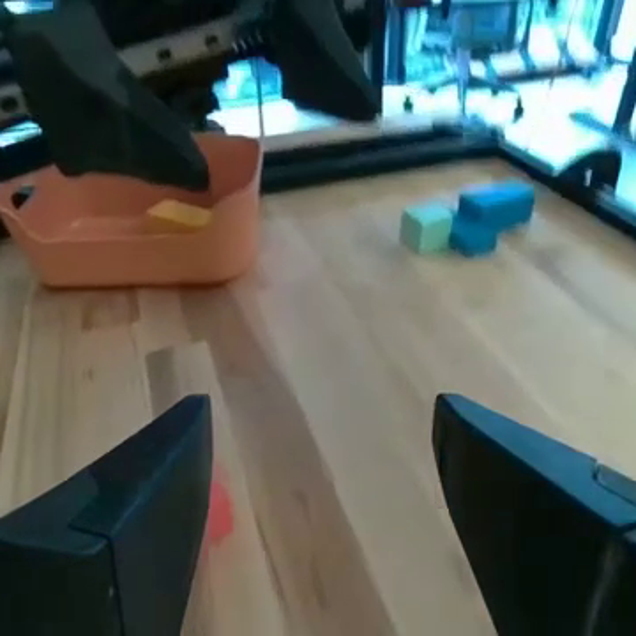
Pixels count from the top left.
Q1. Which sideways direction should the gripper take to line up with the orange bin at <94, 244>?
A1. Left.

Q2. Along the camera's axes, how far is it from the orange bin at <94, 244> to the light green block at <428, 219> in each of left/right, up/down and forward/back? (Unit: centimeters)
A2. Right: 26.0 centimetres, then up: 2.6 centimetres, then forward: 4.5 centimetres.

